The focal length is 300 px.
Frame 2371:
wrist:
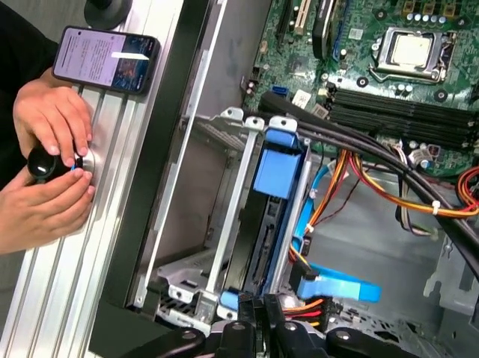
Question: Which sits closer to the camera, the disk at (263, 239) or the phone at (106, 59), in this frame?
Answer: The disk

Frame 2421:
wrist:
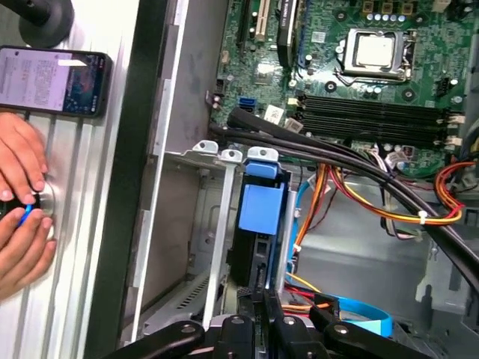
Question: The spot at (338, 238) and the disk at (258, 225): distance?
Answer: 17.5 cm

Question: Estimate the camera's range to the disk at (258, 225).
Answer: 16.8 cm

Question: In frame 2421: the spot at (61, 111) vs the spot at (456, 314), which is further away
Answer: The spot at (61, 111)

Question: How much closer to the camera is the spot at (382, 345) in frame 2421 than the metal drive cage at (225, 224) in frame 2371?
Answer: 9.7 cm

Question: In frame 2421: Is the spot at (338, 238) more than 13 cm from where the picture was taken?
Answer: Yes

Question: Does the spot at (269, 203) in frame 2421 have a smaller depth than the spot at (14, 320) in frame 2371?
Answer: Yes

